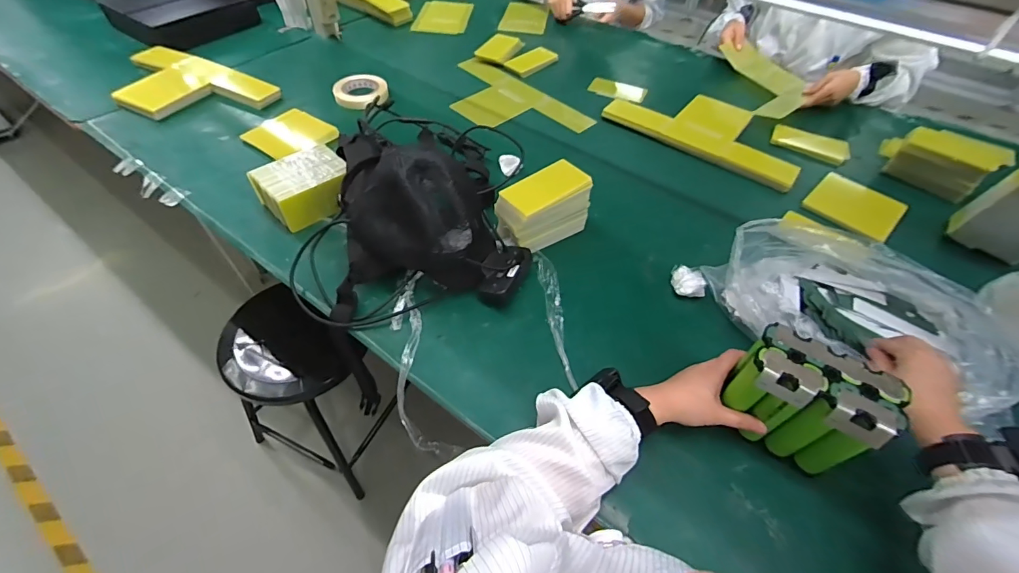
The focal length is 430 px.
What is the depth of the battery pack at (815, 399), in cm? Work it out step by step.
Opposite edges: (734, 368), (890, 440)
Real size: about 19.5 cm
Apparent size = sqrt((890 - 734)^2 + (440 - 368)^2) = 172 px
Distance from the camera = focal length * real size / apparent size = 430 * 19.5 / 172 = 48.8 cm
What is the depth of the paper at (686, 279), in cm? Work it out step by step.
Opposite edges: (670, 282), (706, 282)
Real size: about 5.8 cm
Apparent size = 706 - 670 = 36 px
Distance from the camera = focal length * real size / apparent size = 430 * 5.8 / 36 = 69.3 cm
